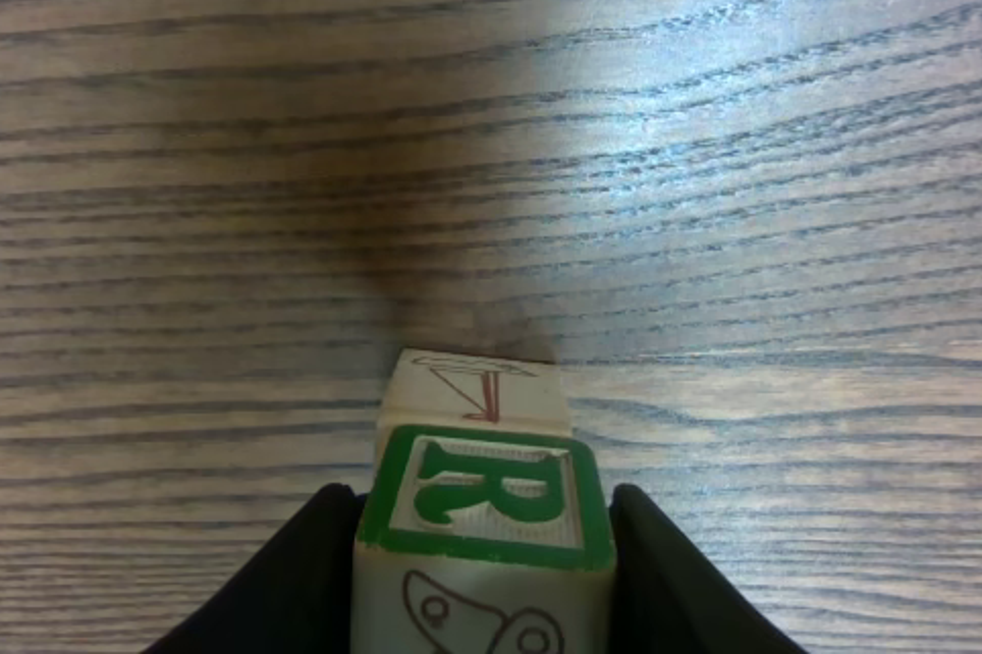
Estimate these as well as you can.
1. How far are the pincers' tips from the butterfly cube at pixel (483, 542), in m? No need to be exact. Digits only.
0.02
